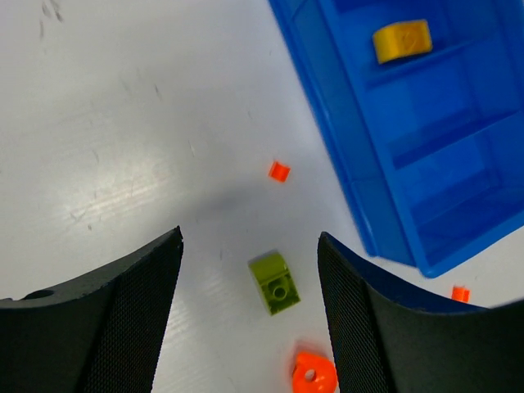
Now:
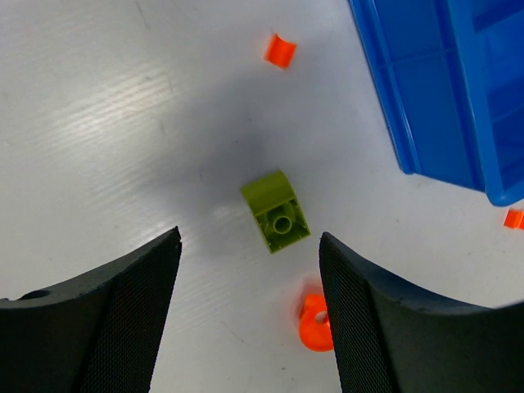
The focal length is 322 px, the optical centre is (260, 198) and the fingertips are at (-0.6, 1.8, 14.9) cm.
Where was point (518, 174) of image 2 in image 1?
[439, 256]
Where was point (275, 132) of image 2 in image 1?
[275, 225]
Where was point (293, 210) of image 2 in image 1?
[287, 282]
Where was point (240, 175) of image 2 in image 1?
[248, 255]
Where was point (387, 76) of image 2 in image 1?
[351, 190]
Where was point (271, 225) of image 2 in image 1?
[271, 293]
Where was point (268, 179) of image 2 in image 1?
[270, 258]
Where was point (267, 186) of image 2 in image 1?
[269, 262]
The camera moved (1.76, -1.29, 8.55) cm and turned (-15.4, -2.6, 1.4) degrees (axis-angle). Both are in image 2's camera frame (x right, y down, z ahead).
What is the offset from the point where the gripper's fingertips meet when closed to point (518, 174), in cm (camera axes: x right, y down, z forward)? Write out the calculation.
Same point in image 1: (439, 256)
Lens distortion: small
Corrected for the turn = (439, 256) rotated by (15.4, 2.6, -1.4) degrees = (457, 164)
Disparity in x = 457 − 518 = -61 px
Pixels from centre = 457 − 260 = 197 px
Depth = (focal length × move right − pixels from centre × move ahead) ÷ disparity = (322 × 1.76 − 197 × 8.55) ÷ (-61) = (566.72 − 1684.35) ÷ (-61) = -1117.63 ÷ (-61) = 18.3 cm
Right of the camera ≈ 14.9 cm
Down from the camera ≈ -1.4 cm
Offset = (right, down, depth) − fingertips = (14.9, -1.4, 18.3) − (-0.6, 1.8, 14.9) = (15.5, -3.2, 3.4) cm
If I closed now, would that point be between the fingertips? no
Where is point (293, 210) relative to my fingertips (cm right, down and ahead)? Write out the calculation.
Same point in image 1: (287, 282)
Lens distortion: small
Corrected for the turn = (287, 282) rotated by (15.4, 2.6, -1.4) degrees = (302, 193)
Disparity in y = 193 − 210 = -17 px
Pixels from centre = 193 − 198 = -5 px
Depth = (focal length × move down − pixels from centre × move ahead) ÷ disparity = (322 × (-1.29) − (-5) × 8.55) ÷ (-17) = (-415.38 − (-42.75)) ÷ (-17) = -372.63 ÷ (-17) = 21.9 cm
Right of the camera = (x − centre x) × depth ÷ focal length = (293 − 260) × 21.9 ÷ 322 = 2.2 cm
Down from the camera = (y − centre y) × depth ÷ focal length = (210 − 198) × 21.9 ÷ 322 = 0.8 cm
Offset = (right, down, depth) − fingertips = (2.2, 0.8, 21.9) − (-0.6, 1.8, 14.9) = (2.8, -1.0, 7.0) cm
If I closed now, would that point be between the fingertips? no
